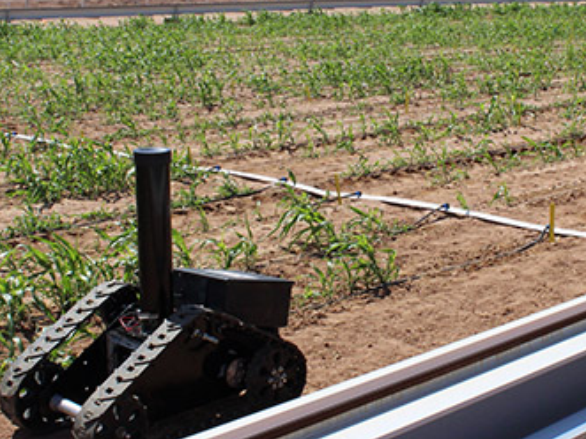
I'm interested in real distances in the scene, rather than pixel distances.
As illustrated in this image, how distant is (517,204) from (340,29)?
18652 mm

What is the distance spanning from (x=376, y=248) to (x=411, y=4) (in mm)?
33957

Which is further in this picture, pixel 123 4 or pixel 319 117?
pixel 123 4

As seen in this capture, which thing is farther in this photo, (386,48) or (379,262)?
(386,48)

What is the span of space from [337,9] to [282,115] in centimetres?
3108

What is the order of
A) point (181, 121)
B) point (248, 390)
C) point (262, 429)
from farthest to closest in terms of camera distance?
point (181, 121)
point (248, 390)
point (262, 429)

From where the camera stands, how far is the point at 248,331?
3644 mm

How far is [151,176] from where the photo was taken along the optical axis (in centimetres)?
316

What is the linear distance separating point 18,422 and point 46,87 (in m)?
10.1

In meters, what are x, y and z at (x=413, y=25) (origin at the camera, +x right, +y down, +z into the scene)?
(2.96, -4.79, 25.84)

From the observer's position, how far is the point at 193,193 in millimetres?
7843

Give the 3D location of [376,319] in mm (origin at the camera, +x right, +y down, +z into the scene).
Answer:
(426, 511, 5422)

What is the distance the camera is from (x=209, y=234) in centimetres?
707

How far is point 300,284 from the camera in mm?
5991

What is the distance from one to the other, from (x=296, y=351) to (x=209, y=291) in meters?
0.45

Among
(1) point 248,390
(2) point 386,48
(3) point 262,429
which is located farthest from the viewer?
(2) point 386,48

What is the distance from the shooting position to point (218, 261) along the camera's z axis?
6152 mm

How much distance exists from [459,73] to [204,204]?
353 inches

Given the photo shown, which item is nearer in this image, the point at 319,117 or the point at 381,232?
the point at 381,232

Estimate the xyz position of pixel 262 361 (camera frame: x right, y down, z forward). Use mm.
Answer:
(-101, 487, 3672)

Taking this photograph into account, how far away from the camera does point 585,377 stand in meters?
2.49

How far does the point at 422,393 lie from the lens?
7.54ft

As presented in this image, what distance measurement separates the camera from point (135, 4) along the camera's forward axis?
39310 millimetres
